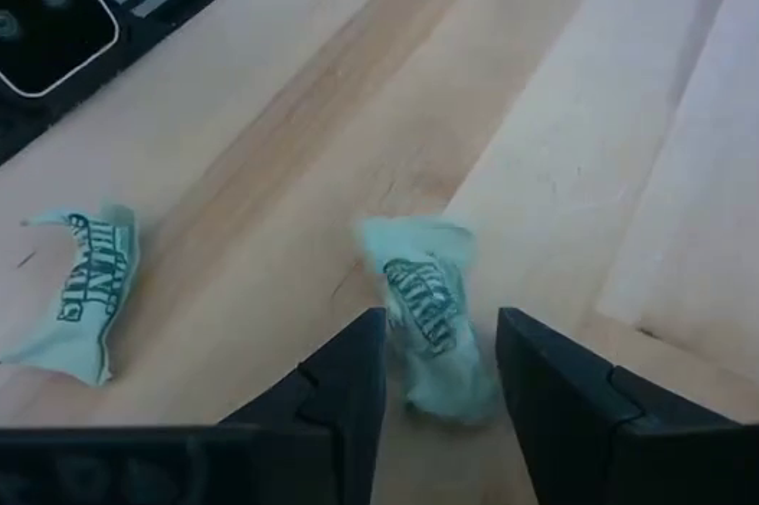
> Say the depth of the crumpled green-and-white wrapper at 432,321. A rough figure will do.
0.11 m
